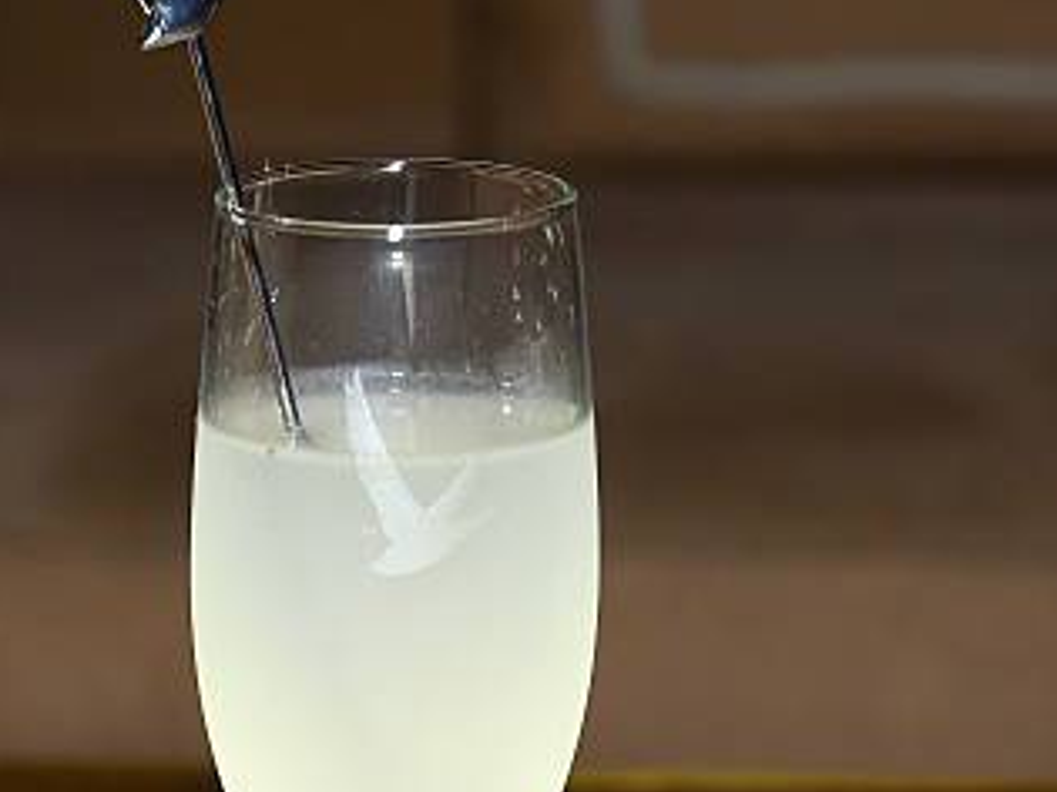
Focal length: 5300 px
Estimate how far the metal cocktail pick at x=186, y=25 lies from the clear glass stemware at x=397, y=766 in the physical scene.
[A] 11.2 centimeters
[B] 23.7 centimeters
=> A
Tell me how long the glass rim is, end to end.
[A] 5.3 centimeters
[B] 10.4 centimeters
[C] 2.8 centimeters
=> A
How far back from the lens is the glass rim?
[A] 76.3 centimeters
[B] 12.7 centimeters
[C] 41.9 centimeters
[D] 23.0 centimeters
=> A
